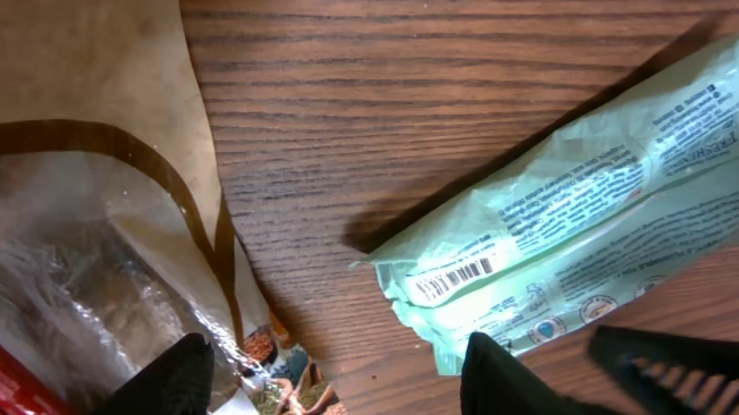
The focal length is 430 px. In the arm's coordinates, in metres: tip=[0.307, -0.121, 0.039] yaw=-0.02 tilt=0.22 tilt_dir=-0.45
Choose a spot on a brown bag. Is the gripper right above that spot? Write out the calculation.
Brown bag: pixel (53, 204)
Where the gripper would land: (297, 232)
Gap right in the picture ≈ -0.058 m
Gap up in the picture ≈ 0.027 m
Picture right, in the arm's axes = (cos(yaw), sin(yaw)) = (cos(-0.02), sin(-0.02)) = (1.000, -0.020)
Picture up, in the arm's axes = (-sin(yaw), cos(yaw)) = (0.020, 1.000)
Move = gap right × picture right + gap up × picture up = -0.058 × (1.000, -0.020) + 0.027 × (0.020, 1.000) = (-0.057, 0.028) m
Target = tip + move = (0.307, -0.121) + (-0.057, 0.028) = (0.250, -0.093) m
Distance to move = √((-0.057)² + 0.028²) = 0.064 m
Lined up (within 0.02 m)? 0.064 ≥ 0.02, so no
